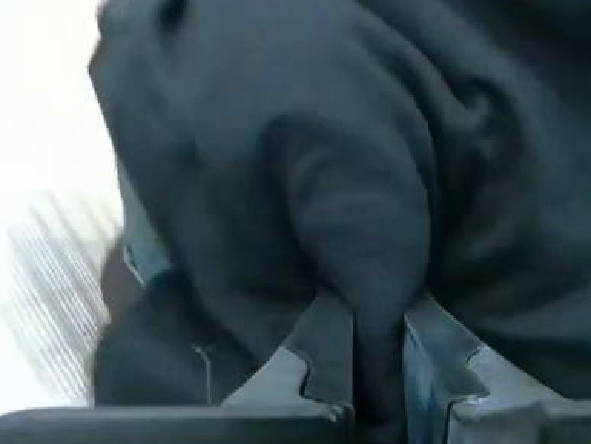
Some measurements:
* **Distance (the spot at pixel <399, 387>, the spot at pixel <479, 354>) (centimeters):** 1.3
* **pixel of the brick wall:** not in the image
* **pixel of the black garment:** <333, 172>
